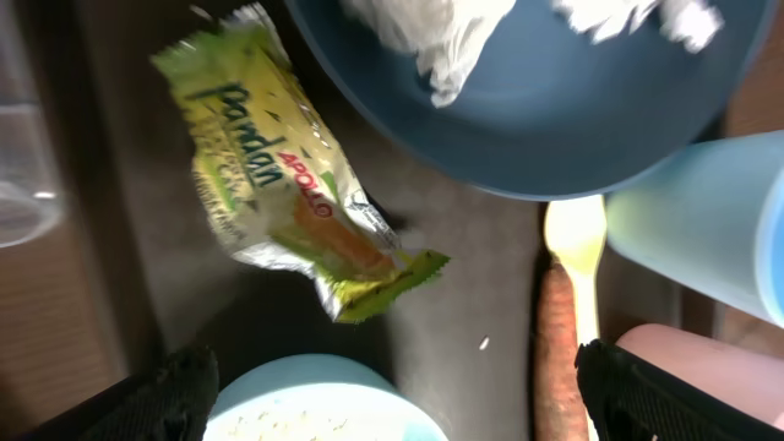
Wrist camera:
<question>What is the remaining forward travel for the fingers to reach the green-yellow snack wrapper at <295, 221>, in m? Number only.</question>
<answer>0.069</answer>
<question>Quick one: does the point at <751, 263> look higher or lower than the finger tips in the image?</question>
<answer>higher</answer>
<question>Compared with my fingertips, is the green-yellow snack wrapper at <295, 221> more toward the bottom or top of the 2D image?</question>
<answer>top</answer>
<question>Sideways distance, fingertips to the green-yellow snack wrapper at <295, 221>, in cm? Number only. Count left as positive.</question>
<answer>+3.8</answer>
